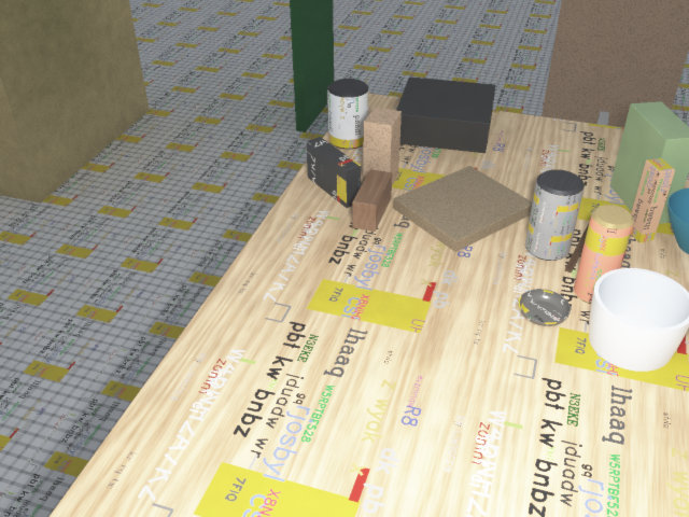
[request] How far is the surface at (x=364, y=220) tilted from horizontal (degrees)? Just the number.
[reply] 90
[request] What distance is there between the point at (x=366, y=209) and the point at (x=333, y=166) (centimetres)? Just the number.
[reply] 10.8
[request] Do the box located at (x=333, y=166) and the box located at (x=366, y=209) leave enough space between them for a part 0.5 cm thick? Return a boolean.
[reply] true
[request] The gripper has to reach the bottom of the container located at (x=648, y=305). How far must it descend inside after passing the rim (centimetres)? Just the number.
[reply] 7.1
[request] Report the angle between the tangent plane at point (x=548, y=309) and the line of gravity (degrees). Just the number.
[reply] 90
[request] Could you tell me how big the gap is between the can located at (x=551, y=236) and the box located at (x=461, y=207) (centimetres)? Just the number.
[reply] 4.3
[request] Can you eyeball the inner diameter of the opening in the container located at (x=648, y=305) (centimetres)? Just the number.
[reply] 10.8
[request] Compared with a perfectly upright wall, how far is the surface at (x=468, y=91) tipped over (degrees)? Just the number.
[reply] 90
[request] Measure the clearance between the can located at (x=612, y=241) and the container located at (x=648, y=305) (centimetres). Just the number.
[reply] 1.4
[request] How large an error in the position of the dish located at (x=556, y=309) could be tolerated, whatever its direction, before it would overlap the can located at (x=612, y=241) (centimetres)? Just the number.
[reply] 2.9
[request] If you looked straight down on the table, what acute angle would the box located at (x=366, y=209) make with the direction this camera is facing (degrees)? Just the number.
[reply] 17
